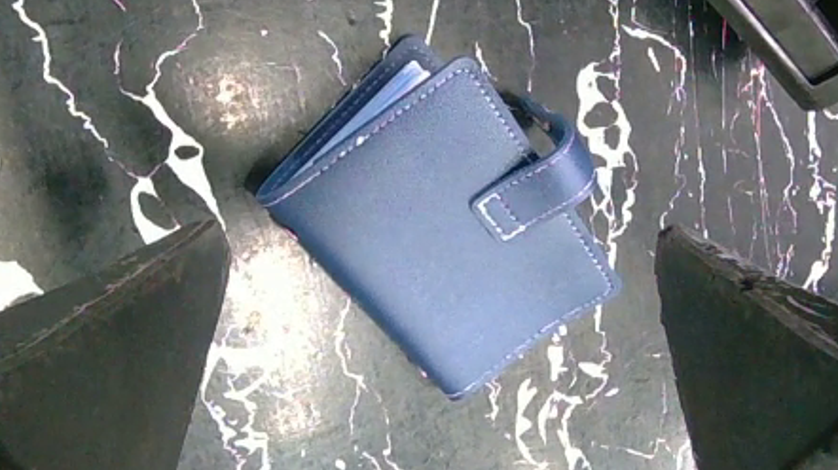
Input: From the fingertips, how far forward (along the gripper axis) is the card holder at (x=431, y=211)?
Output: Around 2.2 inches forward.
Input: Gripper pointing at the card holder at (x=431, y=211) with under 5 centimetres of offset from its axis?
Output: nope
